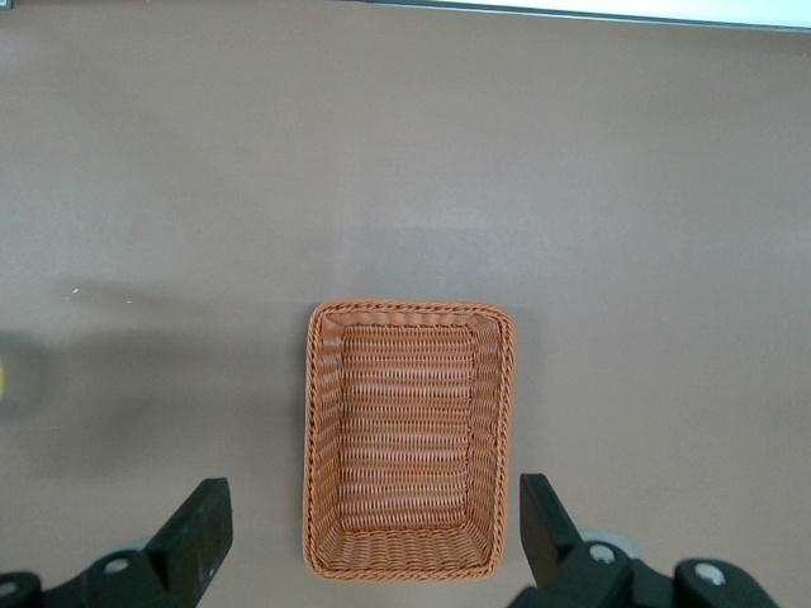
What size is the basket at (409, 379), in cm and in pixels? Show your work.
Physical span: about 33.6 cm
Edges: (405, 579), (411, 302)
Span in pixels = sqrt((411 - 405)^2 + (579 - 302)^2) = 277 px
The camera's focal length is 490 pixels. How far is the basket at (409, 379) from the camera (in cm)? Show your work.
Distance from the camera = focal length * physical span / span in pixels = 490 * 33.6 / 277 = 59.4 cm
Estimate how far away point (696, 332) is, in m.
0.65
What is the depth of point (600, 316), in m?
0.65
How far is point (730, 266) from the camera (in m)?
0.65
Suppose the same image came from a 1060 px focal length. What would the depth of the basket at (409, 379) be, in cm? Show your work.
Distance from the camera = focal length * physical span / span in pixels = 1060 * 33.6 / 277 = 128.6 cm
